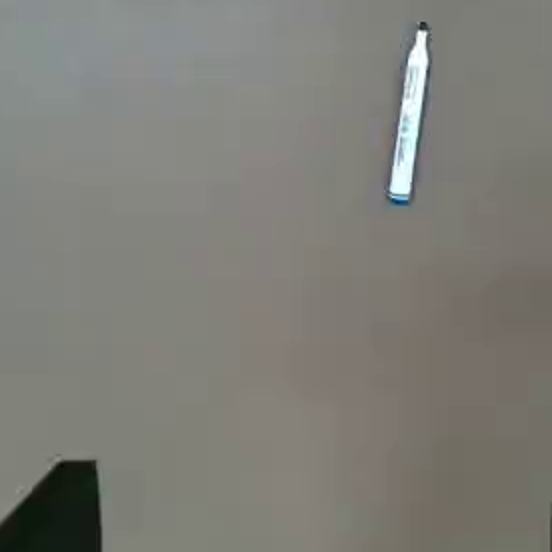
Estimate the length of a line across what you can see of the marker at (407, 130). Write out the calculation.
Physical span ≈ 13.7 cm
Opposite edges: (398, 202), (422, 22)
Apparent span = √((422 − 398)² + (202 − 22)²) = 182 px
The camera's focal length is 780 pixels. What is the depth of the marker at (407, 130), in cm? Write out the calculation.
Depth = focal length × physical span ÷ apparent span = 780 × 13.7 ÷ 182 = 58.7 cm
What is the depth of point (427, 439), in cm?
63.7
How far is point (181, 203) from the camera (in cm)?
61.1
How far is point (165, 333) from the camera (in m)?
0.628
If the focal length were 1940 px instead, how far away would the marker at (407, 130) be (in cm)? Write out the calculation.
Depth = focal length × physical span ÷ apparent span = 1940 × 13.7 ÷ 182 = 146.0 cm
